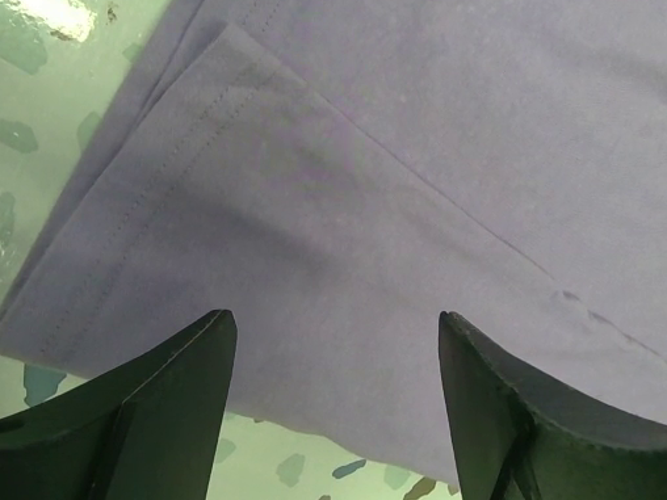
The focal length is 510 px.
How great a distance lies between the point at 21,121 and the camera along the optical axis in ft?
0.49

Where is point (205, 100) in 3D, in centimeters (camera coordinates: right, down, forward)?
(-4.1, -4.8, 16.5)

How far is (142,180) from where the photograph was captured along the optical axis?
16.5cm

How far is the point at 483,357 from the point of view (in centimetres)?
10.3

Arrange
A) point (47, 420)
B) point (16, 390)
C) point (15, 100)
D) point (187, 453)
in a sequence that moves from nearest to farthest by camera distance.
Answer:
point (47, 420)
point (187, 453)
point (15, 100)
point (16, 390)

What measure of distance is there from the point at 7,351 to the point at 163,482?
9.9 centimetres

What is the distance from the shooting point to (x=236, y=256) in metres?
0.18

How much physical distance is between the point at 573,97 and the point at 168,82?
0.17 m

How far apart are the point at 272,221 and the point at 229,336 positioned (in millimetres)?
53

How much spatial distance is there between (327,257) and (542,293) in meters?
0.12

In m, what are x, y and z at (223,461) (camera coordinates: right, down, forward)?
(-0.043, 0.083, 0.205)

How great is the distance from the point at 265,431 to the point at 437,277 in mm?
95

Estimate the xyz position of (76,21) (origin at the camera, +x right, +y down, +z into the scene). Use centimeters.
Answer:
(-7.3, -6.5, 14.7)

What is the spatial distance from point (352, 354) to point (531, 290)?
3.73 inches

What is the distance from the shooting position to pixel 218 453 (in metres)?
0.20

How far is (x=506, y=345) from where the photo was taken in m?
0.25

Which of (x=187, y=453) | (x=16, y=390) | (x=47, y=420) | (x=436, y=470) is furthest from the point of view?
(x=436, y=470)

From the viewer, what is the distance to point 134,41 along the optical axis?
154mm

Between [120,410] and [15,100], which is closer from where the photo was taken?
[120,410]

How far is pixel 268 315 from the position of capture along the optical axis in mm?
195

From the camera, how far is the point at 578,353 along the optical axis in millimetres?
268

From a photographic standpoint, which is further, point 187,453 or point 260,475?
point 260,475

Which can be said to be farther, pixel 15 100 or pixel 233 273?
pixel 233 273
